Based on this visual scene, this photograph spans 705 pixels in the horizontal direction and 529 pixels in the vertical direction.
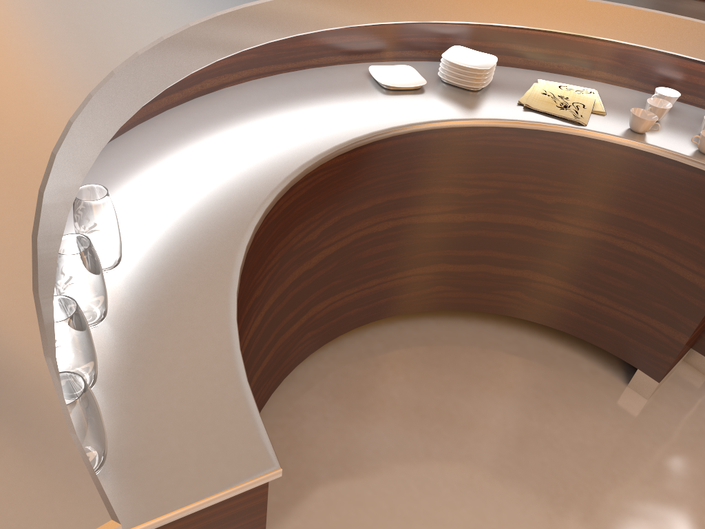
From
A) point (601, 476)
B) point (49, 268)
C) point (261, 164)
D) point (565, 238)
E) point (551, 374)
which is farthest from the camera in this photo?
point (551, 374)

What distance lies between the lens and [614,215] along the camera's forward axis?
1.82 meters

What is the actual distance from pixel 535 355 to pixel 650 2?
1.16 m

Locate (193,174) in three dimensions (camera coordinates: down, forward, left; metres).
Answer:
(-0.19, 1.27, 0.33)

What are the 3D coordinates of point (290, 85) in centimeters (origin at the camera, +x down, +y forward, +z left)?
(-49, 168, 17)

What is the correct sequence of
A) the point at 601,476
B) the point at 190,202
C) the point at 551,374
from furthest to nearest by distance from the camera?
the point at 551,374 > the point at 601,476 > the point at 190,202

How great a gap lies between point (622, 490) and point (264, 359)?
1.10 meters

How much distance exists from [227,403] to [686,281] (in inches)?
59.3

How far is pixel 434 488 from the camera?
170cm

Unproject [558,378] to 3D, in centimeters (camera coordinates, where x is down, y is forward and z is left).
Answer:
(39, 207, -70)

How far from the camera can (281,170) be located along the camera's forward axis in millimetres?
1329

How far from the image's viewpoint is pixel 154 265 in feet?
3.42

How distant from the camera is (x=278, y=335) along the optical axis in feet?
5.36

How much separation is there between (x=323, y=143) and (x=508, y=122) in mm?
555

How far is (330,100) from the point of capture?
5.35 ft

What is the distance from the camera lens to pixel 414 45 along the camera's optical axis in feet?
6.21

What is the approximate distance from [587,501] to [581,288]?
2.16 feet

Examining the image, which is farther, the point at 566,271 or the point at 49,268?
the point at 566,271

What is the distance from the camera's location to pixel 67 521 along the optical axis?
41cm

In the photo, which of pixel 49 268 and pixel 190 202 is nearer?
pixel 49 268

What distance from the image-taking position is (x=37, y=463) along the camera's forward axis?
17.4 inches

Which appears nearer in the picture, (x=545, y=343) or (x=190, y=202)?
(x=190, y=202)

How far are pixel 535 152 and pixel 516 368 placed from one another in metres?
0.75
